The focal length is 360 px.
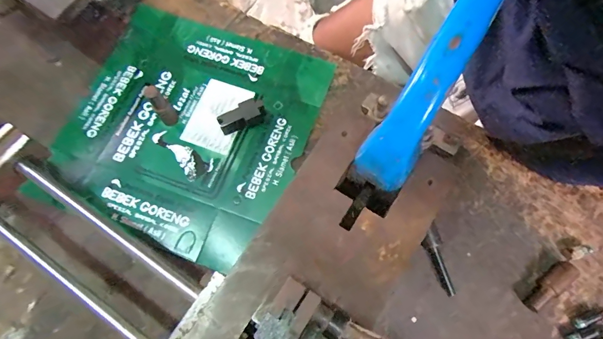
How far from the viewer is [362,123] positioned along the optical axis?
309 millimetres

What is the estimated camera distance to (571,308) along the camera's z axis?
0.37 m

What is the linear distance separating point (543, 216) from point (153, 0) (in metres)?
0.57

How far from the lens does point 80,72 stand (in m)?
0.56

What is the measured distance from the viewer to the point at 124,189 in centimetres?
42.1

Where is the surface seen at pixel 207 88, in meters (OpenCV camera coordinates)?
(-0.119, -0.102, 0.463)

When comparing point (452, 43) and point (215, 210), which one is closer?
point (452, 43)

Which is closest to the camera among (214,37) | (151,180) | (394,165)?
(394,165)

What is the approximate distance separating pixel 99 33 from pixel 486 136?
0.55 m

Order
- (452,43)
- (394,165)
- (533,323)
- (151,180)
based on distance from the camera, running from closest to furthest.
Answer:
(452,43), (394,165), (533,323), (151,180)

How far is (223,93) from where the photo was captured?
0.46 metres

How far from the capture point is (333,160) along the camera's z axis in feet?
0.97

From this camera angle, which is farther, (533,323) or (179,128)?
(179,128)

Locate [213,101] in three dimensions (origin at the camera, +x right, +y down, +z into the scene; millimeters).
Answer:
(-111, -86, 460)

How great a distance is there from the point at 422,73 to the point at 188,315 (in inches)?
9.75

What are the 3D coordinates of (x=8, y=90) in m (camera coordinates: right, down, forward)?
(-0.422, -0.114, 0.525)

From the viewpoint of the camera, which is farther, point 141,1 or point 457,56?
point 141,1

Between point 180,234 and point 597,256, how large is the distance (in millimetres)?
446

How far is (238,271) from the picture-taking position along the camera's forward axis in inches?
10.62

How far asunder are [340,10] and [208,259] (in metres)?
0.43

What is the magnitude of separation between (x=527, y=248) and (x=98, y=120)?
52.0cm

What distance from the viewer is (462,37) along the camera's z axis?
0.828 feet

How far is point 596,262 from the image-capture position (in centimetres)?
38.3
